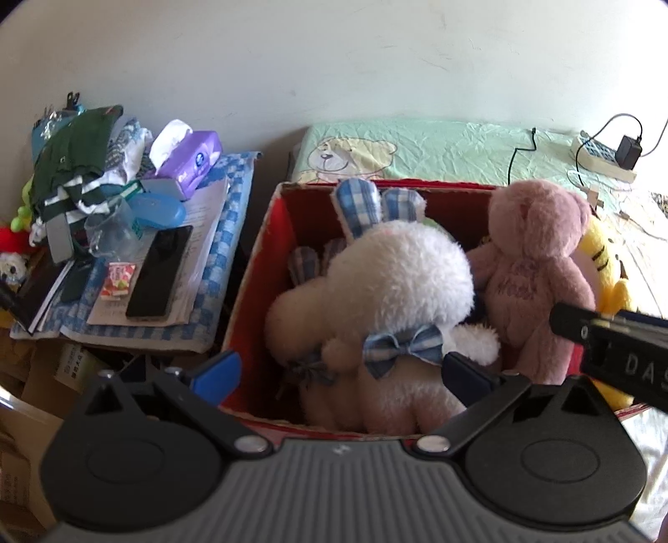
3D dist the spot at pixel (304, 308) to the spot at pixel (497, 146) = 503 mm.
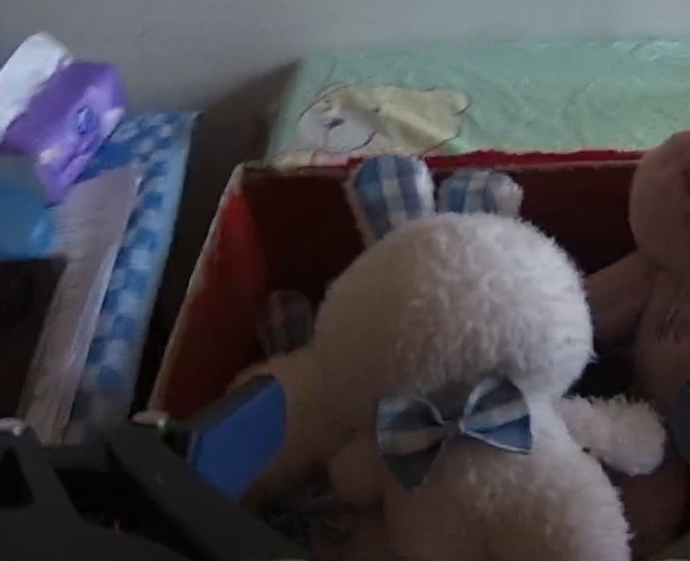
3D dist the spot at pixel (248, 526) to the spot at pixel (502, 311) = 94 mm.
